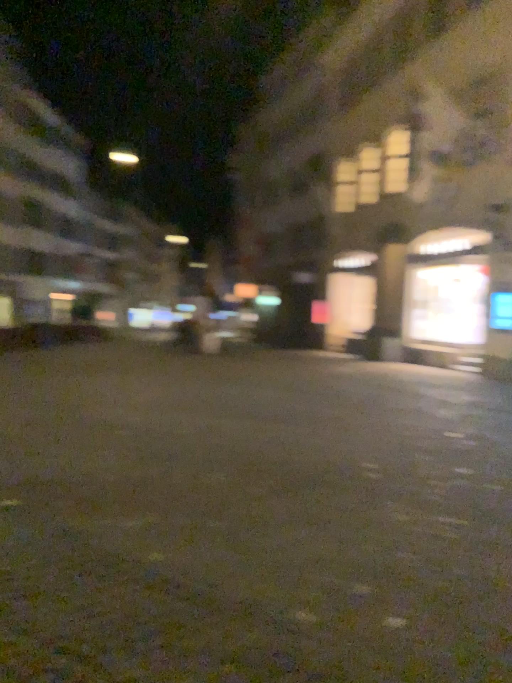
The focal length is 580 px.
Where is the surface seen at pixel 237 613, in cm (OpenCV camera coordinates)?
(-9, 137, 283)

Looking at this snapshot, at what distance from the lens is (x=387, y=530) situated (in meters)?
3.87

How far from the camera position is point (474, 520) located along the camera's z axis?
407cm

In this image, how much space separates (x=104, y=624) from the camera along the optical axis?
2721mm

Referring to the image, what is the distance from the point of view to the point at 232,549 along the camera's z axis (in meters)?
3.54

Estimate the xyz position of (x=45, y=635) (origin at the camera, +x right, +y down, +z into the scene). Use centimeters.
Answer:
(-96, 138, 264)

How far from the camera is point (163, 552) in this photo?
3.49 m

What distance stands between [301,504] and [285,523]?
386 mm

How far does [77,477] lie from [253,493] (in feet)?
4.89

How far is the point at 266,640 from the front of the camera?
2.62 meters

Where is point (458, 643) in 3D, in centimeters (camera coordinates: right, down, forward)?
(93, 141, 264)

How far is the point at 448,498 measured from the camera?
4.49 meters

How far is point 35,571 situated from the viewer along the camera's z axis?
128 inches

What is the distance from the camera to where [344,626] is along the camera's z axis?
274 cm
